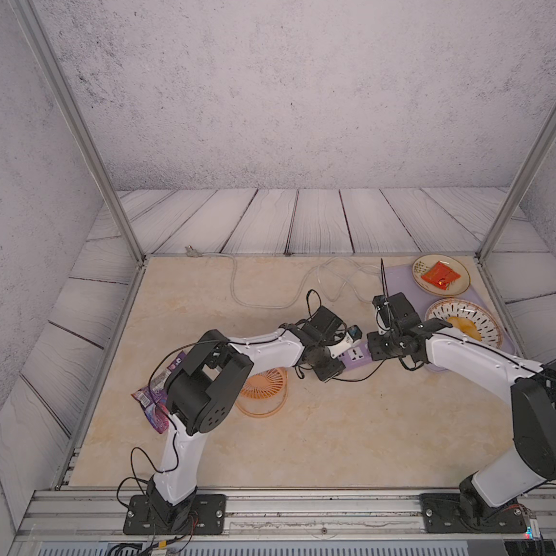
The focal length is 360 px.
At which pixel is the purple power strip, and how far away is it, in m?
(359, 354), 0.953 m
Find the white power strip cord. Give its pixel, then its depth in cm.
(332, 265), 122.0 cm
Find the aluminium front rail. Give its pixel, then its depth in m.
(251, 514), 0.757 m
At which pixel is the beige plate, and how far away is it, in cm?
(421, 266), 118.3 cm
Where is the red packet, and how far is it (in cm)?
(442, 273), 114.7 cm
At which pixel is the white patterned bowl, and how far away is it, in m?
(489, 328), 1.019 m
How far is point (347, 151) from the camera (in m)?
0.985
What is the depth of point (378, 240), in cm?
122.8
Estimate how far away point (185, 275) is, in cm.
119.8
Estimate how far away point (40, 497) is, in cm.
78.1
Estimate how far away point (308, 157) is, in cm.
100.7
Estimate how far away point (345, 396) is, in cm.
91.3
